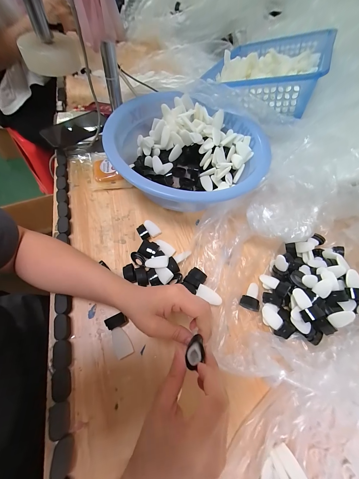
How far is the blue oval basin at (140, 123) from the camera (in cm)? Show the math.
Edges: (104, 151), (270, 151)
Real size ≈ 37.9 cm
Apparent size = 270 − 104 = 166 px
Focal length ≈ 190 px
Distance = focal length × real size / apparent size = 190 × 37.9 / 166 = 43.4 cm
